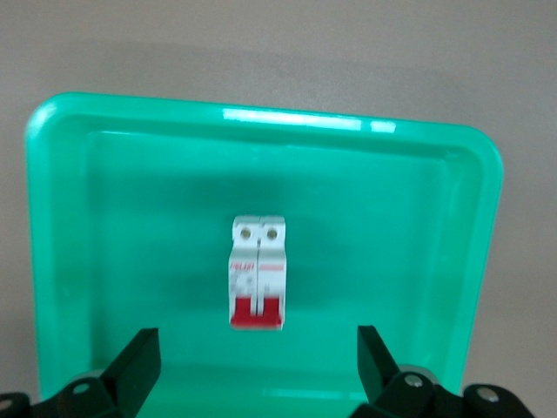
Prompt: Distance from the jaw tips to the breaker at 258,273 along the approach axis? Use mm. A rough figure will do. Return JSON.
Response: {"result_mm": 49}

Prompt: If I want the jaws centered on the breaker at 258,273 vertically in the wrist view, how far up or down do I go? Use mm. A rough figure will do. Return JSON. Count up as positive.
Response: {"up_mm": 15}

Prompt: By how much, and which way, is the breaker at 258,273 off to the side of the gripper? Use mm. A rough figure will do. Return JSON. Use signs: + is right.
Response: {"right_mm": -3}

